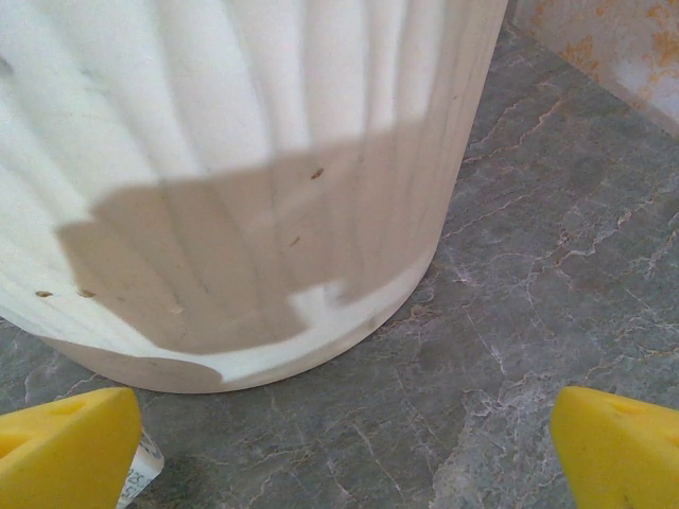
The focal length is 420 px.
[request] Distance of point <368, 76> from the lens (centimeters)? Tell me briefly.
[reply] Roughly 7.8 cm.
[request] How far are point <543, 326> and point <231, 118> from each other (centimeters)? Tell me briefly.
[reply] The distance is about 15.6 cm.
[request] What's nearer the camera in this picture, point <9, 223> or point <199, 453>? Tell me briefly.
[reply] That would be point <9, 223>.
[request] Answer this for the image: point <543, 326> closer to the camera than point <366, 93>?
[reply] No
